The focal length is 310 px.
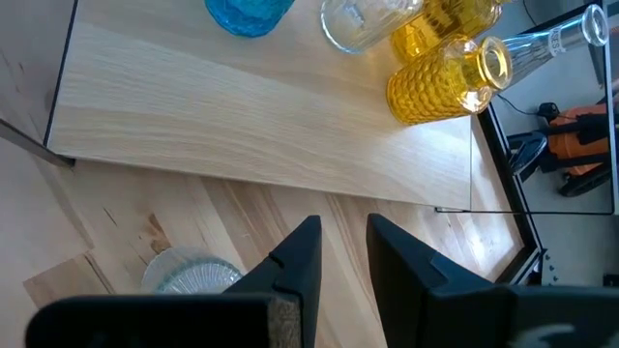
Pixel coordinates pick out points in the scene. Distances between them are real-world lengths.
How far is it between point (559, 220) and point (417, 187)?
102.91 inches

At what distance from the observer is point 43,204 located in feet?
0.705

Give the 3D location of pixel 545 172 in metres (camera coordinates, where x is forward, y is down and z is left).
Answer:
(2.238, -0.015, -1.647)

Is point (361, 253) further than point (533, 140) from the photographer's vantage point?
No

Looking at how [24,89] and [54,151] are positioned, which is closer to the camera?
[54,151]

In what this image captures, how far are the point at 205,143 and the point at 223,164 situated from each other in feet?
0.066

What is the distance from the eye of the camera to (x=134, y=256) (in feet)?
0.786

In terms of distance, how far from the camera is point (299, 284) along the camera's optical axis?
6.1cm

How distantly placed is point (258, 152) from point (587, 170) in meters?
2.601

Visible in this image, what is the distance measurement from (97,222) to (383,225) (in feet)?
0.744

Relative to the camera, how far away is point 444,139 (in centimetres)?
36.6

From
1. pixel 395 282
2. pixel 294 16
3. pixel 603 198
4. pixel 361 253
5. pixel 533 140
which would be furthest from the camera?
pixel 603 198

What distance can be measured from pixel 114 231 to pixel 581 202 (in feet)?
10.481

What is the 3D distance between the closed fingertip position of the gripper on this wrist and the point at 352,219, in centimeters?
24.1

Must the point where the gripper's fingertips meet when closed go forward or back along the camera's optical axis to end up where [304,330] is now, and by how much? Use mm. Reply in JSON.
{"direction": "back", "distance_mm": 47}

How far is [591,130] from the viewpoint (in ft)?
6.361

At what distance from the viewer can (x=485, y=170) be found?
1.567ft

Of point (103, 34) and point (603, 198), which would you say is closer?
point (103, 34)

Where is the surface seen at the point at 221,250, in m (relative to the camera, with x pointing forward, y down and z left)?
(0.273, 0.066, 0.082)

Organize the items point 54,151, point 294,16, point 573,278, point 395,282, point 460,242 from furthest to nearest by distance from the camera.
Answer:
point 573,278, point 460,242, point 294,16, point 54,151, point 395,282

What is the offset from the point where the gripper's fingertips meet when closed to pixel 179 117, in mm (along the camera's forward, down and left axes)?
(114, -59, 107)

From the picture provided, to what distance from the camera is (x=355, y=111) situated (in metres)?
0.304

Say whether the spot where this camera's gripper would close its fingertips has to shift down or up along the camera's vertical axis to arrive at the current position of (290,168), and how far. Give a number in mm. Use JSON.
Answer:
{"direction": "up", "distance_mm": 24}

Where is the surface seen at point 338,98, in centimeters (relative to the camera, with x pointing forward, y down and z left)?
(29.5, -7.2, -2.1)

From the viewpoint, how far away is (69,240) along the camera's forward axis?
0.723 feet

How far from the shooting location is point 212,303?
0.035 m

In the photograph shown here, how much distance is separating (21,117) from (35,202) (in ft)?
0.194
